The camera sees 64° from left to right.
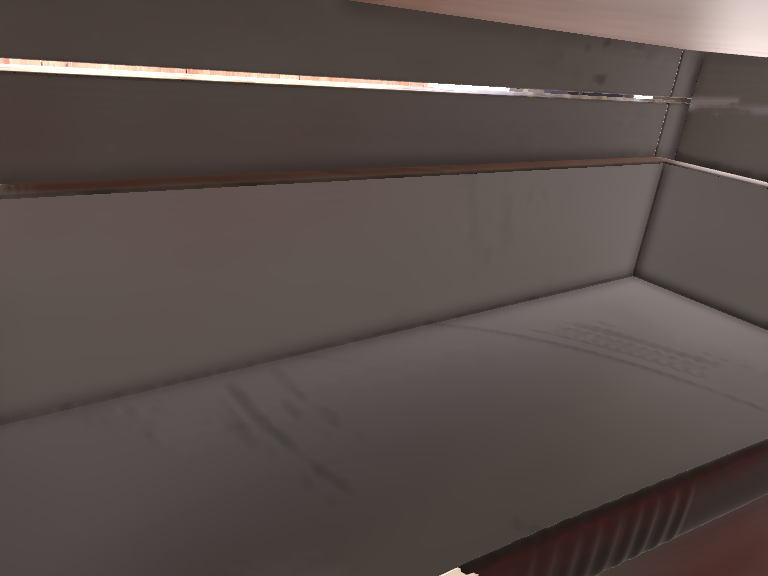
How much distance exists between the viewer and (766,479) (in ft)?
0.533

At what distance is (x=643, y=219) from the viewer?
0.333 meters

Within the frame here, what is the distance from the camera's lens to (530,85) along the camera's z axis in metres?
0.262

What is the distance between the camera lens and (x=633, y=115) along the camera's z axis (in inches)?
12.31

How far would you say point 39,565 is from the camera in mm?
130

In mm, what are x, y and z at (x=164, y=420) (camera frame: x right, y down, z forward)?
(-64, 39, 180)

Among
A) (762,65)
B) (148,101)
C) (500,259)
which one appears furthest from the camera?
(762,65)

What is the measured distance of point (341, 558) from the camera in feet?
0.461

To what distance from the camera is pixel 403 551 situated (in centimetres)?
14.4

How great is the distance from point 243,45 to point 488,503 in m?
0.148

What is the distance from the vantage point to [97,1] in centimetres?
15.8

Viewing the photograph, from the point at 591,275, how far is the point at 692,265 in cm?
5.2

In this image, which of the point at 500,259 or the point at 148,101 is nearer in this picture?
the point at 148,101

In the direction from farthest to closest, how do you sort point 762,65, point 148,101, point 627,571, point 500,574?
point 762,65 > point 148,101 > point 627,571 > point 500,574

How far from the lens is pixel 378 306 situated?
240 millimetres

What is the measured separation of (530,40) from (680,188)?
0.125m

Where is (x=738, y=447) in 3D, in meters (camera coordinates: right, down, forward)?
(0.114, 0.051, 0.200)

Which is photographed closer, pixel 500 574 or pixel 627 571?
pixel 500 574

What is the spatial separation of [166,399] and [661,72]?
28.0 centimetres

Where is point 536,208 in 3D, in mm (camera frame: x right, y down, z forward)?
(68, -35, 275)

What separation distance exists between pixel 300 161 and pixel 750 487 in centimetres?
16.3

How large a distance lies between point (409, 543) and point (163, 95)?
13.8 cm

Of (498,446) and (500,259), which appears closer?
(498,446)
